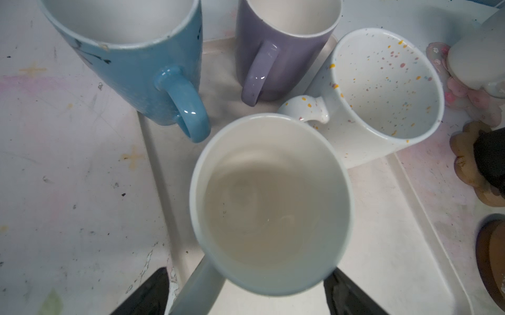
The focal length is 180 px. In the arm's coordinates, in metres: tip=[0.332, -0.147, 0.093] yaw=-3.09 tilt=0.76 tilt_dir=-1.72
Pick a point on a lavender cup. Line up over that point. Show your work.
Lavender cup: pixel (276, 42)
Spot straight below the gripper: (246, 267)
Gap right in the picture ~ 0.022 m
Gap up in the picture ~ 0.147 m
Picture right, in the arm's axes = (cos(yaw), sin(yaw)) = (cos(-3.09), sin(-3.09)) = (-0.999, -0.052)
Picture up, in the arm's axes = (-sin(yaw), cos(yaw)) = (0.052, -0.999)
Move = gap right * picture right + gap up * picture up = 0.022 * (-0.999, -0.052) + 0.147 * (0.052, -0.999) = (-0.014, -0.148) m
Goal = tip + move = (0.332, -0.147) + (-0.014, -0.148) = (0.318, -0.295) m
Distance to move = sqrt((-0.014)**2 + (-0.148)**2) = 0.149 m
Lined up already (within 0.02 m)? 0.149 >= 0.02, so no
